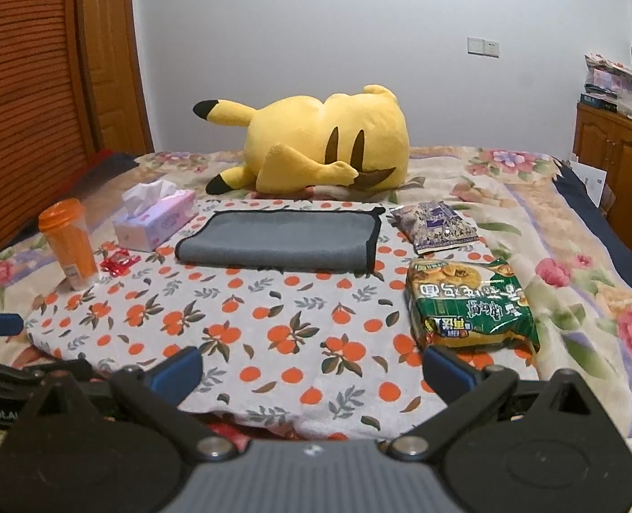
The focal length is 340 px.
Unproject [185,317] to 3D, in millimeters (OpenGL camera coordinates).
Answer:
(-161, -74, -388)

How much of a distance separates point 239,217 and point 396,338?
0.385m

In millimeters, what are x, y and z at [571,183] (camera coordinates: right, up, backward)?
(750, 226, -755)

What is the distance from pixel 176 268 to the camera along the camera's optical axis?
0.485m

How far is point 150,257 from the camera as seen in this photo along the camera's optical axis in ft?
1.709

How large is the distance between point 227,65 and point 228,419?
1.878 m

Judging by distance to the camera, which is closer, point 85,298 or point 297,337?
point 297,337

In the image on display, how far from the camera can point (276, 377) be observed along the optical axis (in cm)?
30.5

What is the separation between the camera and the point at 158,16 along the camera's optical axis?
4.877 ft

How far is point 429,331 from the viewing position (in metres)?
0.311

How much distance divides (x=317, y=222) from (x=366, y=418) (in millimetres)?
363

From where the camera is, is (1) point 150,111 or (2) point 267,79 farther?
(1) point 150,111

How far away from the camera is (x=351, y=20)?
1386 millimetres

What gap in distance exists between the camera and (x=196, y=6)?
1.437 m

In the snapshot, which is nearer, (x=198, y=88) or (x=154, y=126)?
(x=198, y=88)

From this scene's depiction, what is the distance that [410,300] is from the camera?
36.8cm

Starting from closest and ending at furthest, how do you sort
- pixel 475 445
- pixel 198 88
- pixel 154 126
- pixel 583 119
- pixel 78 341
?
pixel 475 445, pixel 78 341, pixel 583 119, pixel 198 88, pixel 154 126

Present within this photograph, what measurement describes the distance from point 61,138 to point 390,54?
1502 mm

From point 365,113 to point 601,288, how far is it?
1.883 ft

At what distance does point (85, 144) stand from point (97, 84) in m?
0.851

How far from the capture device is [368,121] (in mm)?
663

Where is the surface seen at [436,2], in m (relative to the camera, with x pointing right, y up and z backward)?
(0.604, 1.285, -1.237)

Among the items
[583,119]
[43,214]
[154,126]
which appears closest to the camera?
[43,214]
